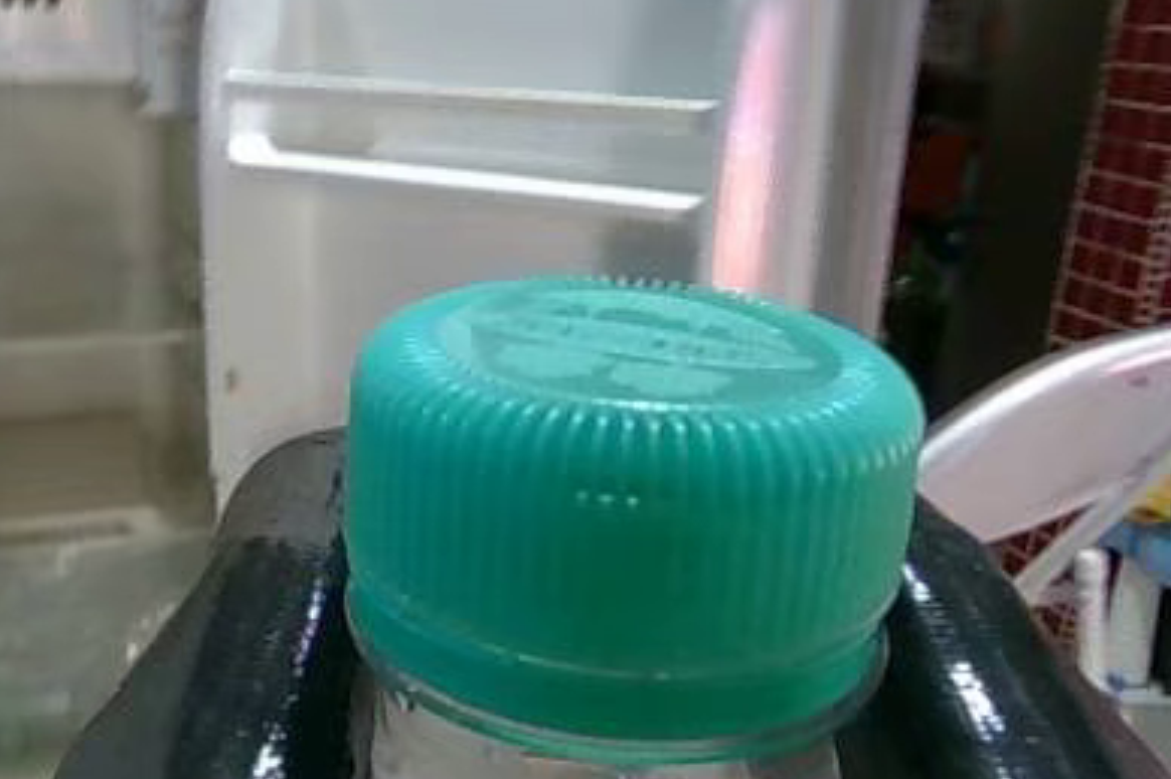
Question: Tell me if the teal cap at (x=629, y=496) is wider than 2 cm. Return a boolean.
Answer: true

